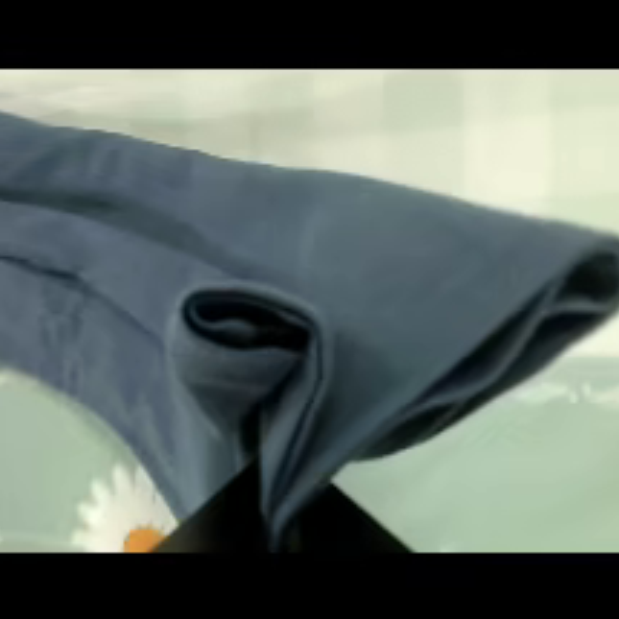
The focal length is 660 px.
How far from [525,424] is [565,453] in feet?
0.075

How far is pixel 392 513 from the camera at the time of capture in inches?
14.25

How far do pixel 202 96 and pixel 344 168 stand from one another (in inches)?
4.04

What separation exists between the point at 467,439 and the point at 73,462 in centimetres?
26.0

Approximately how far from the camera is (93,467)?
1.406 ft

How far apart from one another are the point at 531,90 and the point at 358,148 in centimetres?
9.0

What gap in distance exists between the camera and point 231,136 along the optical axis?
1.310 ft

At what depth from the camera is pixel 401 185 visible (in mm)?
361

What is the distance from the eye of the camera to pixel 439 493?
353mm

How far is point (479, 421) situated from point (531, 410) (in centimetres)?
2.6

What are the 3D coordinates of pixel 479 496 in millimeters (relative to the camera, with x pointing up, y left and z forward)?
(-98, -89, 346)

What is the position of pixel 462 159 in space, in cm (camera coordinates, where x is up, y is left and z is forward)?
(7.8, -7.9, 35.4)

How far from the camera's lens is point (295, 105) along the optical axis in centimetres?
38.5

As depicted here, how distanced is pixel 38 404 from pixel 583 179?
360 mm

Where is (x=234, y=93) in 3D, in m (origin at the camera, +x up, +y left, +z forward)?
(0.128, 0.045, 0.399)

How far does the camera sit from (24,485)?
44.8 cm

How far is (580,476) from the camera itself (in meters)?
0.330

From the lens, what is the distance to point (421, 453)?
357mm
